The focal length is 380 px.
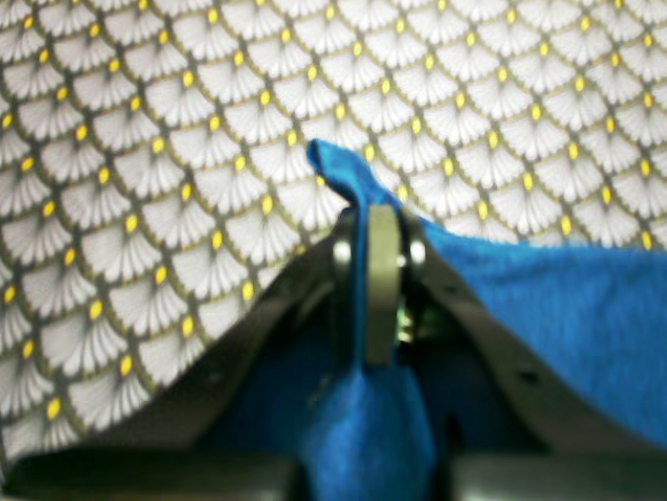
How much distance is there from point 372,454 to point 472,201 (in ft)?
0.388

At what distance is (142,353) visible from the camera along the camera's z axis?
16.8 cm

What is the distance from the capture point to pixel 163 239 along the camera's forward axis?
0.591 ft

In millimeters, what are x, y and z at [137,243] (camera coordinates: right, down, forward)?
(-88, -3, 180)

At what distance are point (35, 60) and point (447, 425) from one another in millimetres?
256

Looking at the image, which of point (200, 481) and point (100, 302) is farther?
point (100, 302)

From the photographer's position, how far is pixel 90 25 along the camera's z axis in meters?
0.212

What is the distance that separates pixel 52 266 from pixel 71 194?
3.4 centimetres

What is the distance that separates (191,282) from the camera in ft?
0.573

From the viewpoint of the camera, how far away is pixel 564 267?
15.7cm

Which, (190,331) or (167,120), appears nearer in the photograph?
(190,331)

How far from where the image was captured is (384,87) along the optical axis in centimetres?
19.6

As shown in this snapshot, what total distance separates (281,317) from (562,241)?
0.149 m

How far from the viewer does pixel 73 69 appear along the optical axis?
0.672 ft

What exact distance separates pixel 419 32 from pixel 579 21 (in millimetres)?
92

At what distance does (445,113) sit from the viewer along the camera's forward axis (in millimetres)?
190

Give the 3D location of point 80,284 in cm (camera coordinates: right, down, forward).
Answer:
(-11.0, 1.5, 17.6)

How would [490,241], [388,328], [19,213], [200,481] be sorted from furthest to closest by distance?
[19,213] > [490,241] > [388,328] > [200,481]

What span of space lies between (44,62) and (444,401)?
248 millimetres

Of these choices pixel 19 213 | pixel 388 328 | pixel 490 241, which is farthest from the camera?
pixel 19 213

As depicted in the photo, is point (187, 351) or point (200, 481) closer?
point (200, 481)

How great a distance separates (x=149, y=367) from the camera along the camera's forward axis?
166 mm

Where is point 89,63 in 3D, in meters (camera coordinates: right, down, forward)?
(-0.124, -0.096, 0.206)
